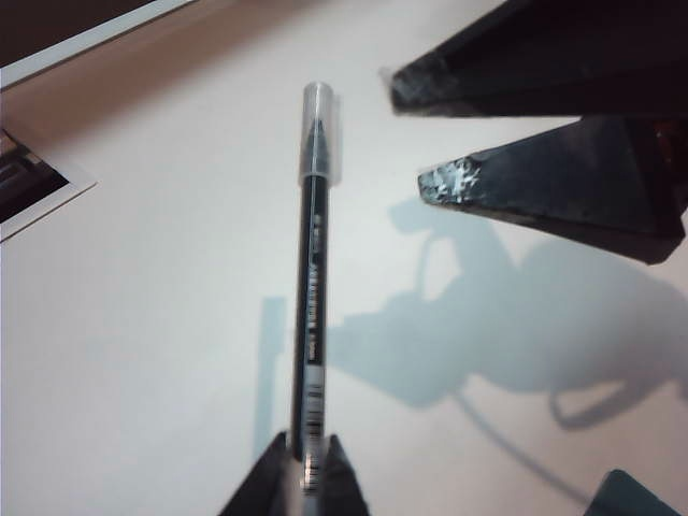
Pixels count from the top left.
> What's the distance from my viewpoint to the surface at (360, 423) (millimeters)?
The surface at (360, 423) sits about 240 millimeters away.
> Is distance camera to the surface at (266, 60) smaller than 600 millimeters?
Yes.
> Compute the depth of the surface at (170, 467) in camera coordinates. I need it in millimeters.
About 226 millimeters.
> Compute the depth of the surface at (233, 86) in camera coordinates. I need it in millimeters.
Roughly 412 millimeters from the viewpoint.
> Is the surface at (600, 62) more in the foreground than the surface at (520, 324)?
Yes.
